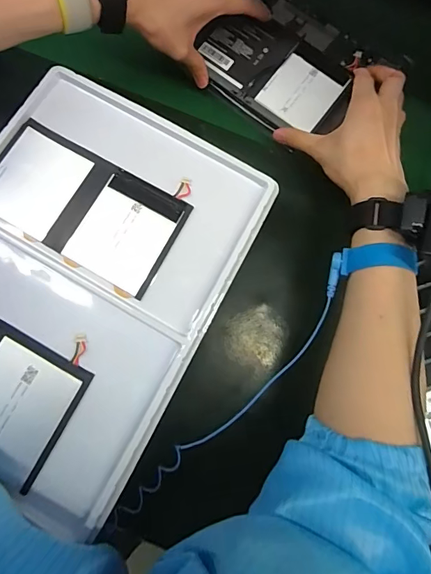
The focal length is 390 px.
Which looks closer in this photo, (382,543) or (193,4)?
(382,543)

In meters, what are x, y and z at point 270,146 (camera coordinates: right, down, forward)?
(0.061, -0.163, 0.420)

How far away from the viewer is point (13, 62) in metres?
0.397

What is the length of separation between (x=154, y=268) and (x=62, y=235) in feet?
0.277

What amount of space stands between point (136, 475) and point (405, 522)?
213mm

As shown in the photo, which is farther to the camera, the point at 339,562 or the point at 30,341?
the point at 30,341

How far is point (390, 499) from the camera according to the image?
0.260 meters

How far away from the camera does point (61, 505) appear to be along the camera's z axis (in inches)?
12.42

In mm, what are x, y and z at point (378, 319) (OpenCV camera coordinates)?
(117, 18, 304)

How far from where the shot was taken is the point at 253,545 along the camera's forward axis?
0.248 metres

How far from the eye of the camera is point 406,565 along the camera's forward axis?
0.822ft

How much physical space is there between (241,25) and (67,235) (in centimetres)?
31.4

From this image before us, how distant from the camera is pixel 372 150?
340mm

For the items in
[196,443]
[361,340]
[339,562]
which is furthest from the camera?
[196,443]

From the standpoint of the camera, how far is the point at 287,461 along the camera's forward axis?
29.2 cm

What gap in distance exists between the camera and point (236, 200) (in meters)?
0.336

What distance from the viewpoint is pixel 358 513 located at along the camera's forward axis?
25.5 centimetres

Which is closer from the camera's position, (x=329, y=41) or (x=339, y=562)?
(x=339, y=562)

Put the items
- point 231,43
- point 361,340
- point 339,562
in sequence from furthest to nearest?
1. point 231,43
2. point 361,340
3. point 339,562

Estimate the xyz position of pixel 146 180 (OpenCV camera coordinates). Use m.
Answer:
(-0.063, -0.099, 0.332)

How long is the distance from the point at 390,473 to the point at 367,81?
0.333m

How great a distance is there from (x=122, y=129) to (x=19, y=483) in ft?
0.962

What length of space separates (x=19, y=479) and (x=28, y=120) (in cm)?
29.0
